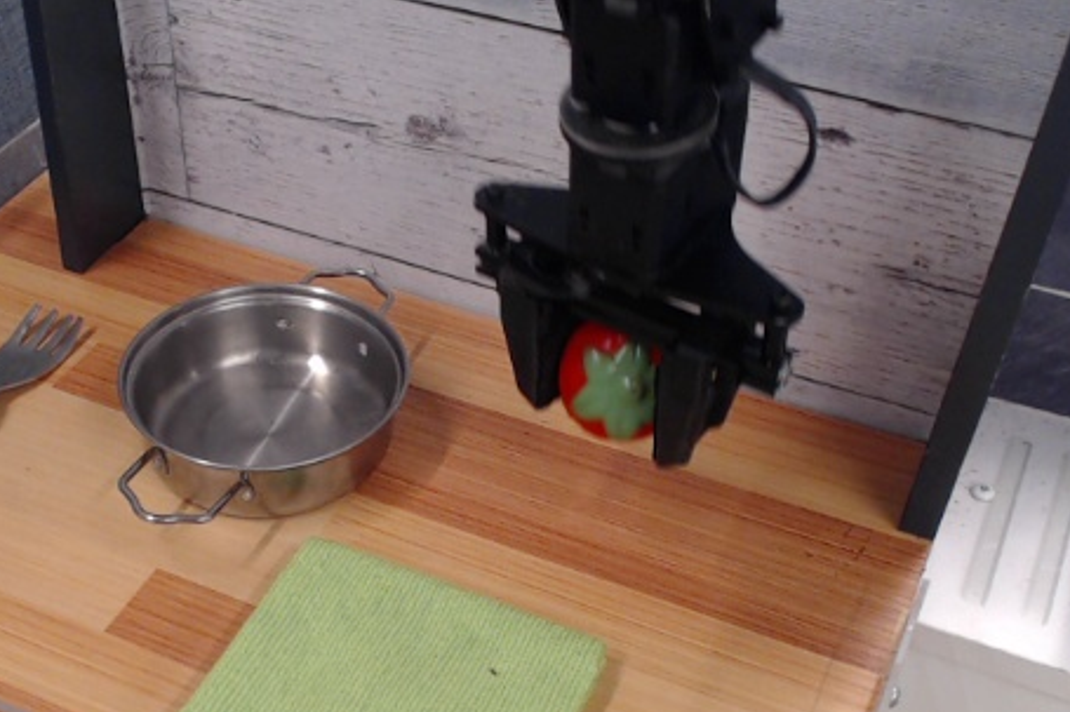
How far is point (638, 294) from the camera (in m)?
0.41
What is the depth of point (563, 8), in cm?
35.0
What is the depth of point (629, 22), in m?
0.34
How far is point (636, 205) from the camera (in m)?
0.37
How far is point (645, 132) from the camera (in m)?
0.35
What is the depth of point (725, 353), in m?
0.39
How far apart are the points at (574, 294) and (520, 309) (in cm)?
1.6
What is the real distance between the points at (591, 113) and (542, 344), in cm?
8.7
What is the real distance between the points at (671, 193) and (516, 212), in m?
0.06
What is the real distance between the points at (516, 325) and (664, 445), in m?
0.06
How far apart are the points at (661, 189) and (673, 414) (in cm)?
7.2
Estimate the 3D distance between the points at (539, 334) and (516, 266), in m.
0.02
